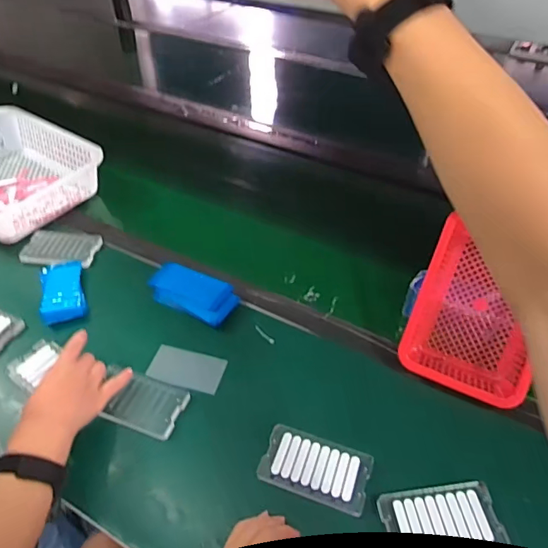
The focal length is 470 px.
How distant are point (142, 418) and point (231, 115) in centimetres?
76.5

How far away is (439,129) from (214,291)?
1.497 feet

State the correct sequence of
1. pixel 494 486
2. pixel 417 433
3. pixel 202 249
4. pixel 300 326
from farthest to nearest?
pixel 202 249, pixel 300 326, pixel 417 433, pixel 494 486

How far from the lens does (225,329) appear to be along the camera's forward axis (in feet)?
2.205

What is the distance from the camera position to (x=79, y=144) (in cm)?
85.4

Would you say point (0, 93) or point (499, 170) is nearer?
point (499, 170)

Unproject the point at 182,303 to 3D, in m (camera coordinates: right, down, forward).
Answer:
(-0.134, 0.044, 0.685)

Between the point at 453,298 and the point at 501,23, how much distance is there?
3.883 ft

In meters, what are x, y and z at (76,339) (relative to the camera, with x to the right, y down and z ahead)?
(-0.247, 0.083, 0.585)

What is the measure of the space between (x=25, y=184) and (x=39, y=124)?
0.119 m

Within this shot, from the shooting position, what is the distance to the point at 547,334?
26.1cm

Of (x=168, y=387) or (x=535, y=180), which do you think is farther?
(x=168, y=387)

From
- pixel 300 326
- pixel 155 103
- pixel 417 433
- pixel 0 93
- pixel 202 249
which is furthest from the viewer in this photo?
pixel 0 93

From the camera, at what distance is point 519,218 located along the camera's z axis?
26.8 centimetres

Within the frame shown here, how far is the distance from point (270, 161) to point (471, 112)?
76.6 centimetres

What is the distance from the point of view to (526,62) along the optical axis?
4.712ft

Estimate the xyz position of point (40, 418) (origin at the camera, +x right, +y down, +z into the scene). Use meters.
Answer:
(-0.246, 0.152, 0.492)

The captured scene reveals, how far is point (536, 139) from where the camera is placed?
0.840 ft

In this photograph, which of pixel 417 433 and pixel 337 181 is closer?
pixel 417 433

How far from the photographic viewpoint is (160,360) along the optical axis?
2.089 feet

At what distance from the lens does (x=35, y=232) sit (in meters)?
0.802

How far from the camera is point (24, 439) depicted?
47.0 centimetres

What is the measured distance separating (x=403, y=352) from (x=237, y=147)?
64.6 cm
